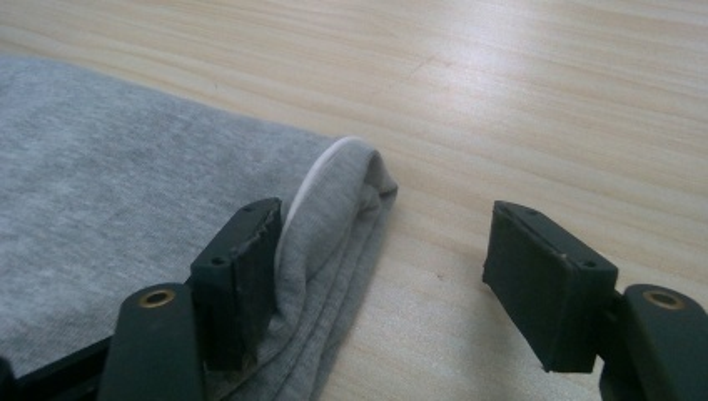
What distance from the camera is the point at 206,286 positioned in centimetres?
6.5

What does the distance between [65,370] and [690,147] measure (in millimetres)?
196

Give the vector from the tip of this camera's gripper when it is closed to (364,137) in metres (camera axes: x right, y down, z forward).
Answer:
(-0.004, -0.032, 0.035)

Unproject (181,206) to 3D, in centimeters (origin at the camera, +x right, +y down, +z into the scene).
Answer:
(-5.3, 0.2, 11.0)

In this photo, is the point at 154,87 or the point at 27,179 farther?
the point at 154,87

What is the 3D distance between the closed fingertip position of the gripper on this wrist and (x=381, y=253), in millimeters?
12

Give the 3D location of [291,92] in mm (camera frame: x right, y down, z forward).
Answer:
(-28, -48, 164)

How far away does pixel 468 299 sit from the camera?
11.3cm

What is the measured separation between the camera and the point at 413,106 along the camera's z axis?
15.5 cm

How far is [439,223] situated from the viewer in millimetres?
127

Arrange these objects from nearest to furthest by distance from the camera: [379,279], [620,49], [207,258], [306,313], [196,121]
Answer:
[207,258] < [306,313] < [379,279] < [196,121] < [620,49]

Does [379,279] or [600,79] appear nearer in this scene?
[379,279]

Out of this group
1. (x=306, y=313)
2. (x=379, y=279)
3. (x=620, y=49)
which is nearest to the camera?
(x=306, y=313)

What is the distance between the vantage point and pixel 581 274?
0.063 metres

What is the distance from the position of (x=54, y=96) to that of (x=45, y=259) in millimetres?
100

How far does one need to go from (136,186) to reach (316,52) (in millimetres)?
103

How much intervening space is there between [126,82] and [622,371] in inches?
7.89

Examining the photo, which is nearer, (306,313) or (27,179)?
(306,313)

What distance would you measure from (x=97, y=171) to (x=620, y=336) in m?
0.156

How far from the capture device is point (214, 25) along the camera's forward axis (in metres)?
0.193

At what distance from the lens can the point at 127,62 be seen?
0.183 metres

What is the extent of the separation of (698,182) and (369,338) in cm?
12.9

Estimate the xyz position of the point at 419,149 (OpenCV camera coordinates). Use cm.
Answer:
(2.6, -2.0, 14.3)

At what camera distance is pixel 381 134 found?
14.8cm

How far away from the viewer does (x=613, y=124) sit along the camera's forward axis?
14.4 cm

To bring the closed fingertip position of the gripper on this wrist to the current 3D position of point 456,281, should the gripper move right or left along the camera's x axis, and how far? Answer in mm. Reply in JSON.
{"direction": "right", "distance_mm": 24}

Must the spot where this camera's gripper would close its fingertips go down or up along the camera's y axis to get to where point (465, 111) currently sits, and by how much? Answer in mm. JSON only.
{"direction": "up", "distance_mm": 44}
